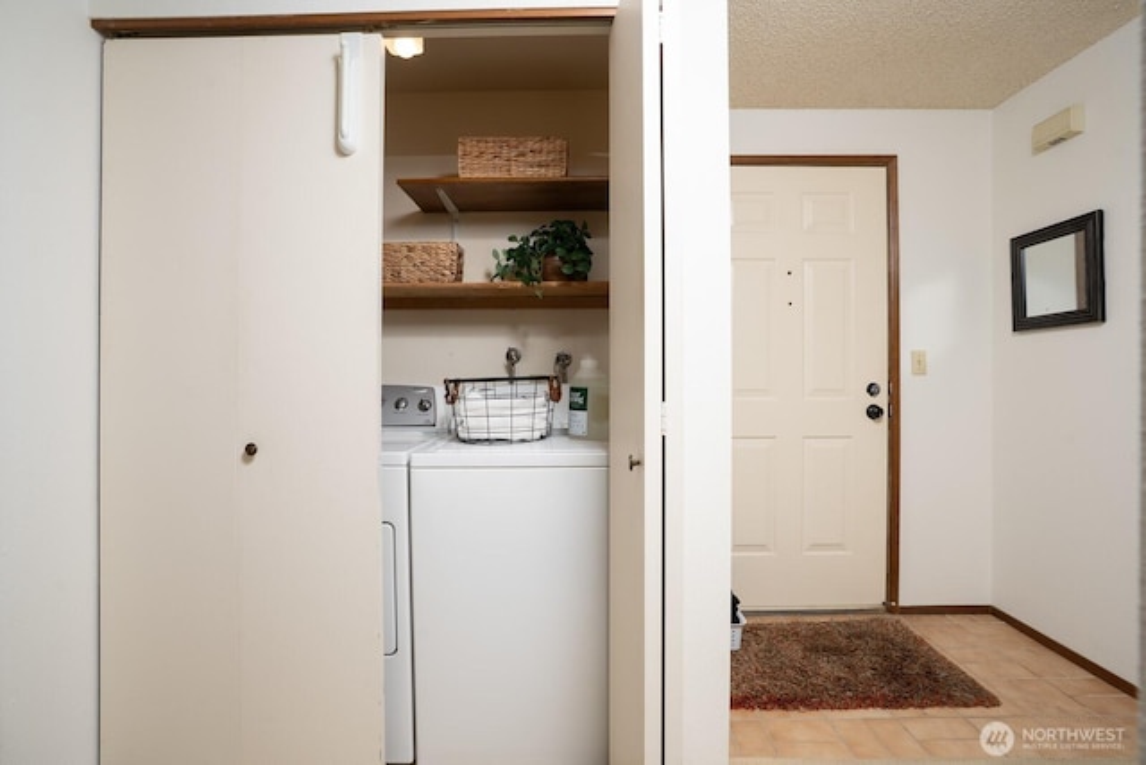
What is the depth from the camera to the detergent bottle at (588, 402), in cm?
171.5
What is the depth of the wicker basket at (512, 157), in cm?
169.2
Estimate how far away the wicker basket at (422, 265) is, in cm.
174.0
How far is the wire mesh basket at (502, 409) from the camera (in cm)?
158.3
